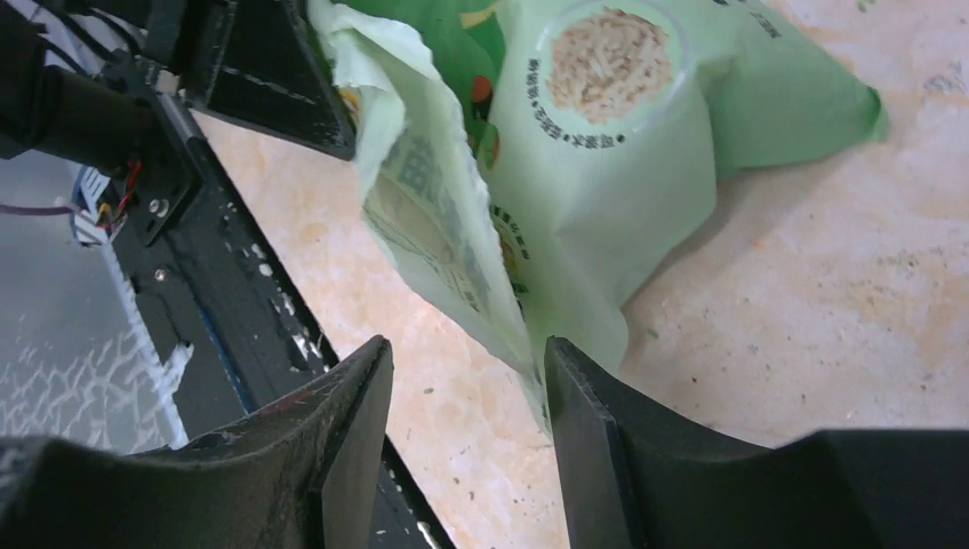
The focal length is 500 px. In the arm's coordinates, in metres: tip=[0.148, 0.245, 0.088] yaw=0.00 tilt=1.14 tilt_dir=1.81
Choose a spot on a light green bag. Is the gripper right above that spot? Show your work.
Light green bag: pixel (621, 100)
Spot straight below the gripper: (556, 358)
Error right in the image ~ 0.046 m
Error up in the image ~ 0.076 m
Image right, in the arm's axes = (cos(yaw), sin(yaw)) = (cos(0.00), sin(0.00)) = (1.000, 0.000)
Image up, in the arm's axes = (-sin(yaw), cos(yaw)) = (0.000, 1.000)
Move = error right * image right + error up * image up = 0.046 * (1.000, 0.000) + 0.076 * (0.000, 1.000) = (0.046, 0.076) m
New position = tip + move = (0.148, 0.245) + (0.046, 0.076) = (0.194, 0.321) m
Length of the move = sqrt(0.046**2 + 0.076**2) = 0.089 m
Lined up (within 0.02 m)? 0.089 >= 0.02, so no
